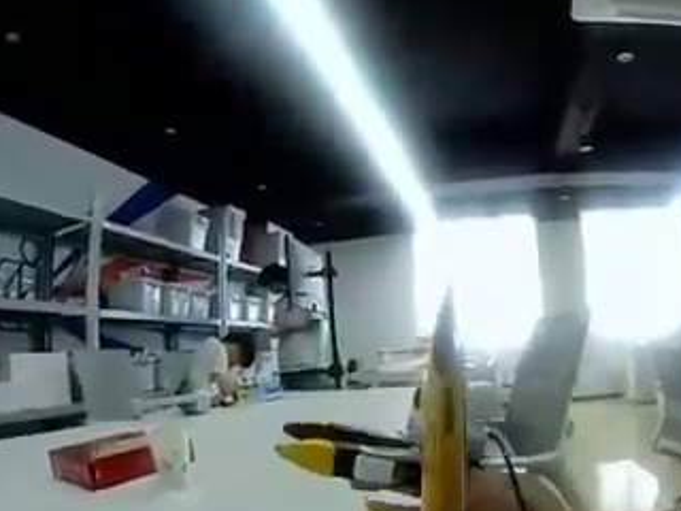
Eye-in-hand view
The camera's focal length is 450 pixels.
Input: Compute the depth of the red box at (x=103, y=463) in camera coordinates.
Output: 0.6 metres.
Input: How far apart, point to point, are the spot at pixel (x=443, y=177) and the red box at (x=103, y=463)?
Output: 4.5 metres.
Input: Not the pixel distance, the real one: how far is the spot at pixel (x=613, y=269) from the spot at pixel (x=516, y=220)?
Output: 1.3 metres.
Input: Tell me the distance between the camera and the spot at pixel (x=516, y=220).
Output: 5.1 metres.
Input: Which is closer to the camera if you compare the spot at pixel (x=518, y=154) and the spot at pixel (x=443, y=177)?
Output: The spot at pixel (x=518, y=154).
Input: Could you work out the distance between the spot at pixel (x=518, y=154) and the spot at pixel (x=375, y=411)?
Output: 3.6 metres.
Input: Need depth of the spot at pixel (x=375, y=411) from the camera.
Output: 1.3 metres.
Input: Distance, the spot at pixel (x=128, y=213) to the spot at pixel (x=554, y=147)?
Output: 4.0 metres.
